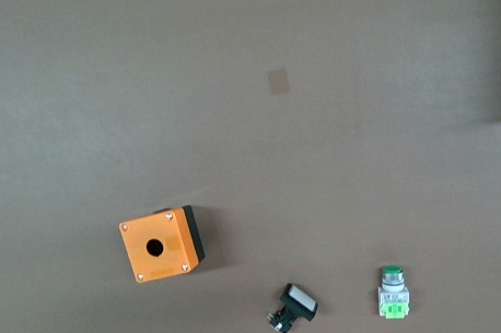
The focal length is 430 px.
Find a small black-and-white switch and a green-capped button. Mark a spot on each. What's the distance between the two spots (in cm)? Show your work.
Small black-and-white switch: pixel (294, 306), depth ≈ 54.7 cm
Green-capped button: pixel (392, 293), depth ≈ 54.1 cm
Gap across the image ≈ 12.6 cm
Depth gap = 54.7 − 54.1 = 0.6 cm
Total distance = √(gap across the image² + depth gap²) = √(12.6² + 0.6²) = 12.6 cm
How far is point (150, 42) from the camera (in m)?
0.524
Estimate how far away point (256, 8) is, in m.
0.510
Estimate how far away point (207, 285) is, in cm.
58.2
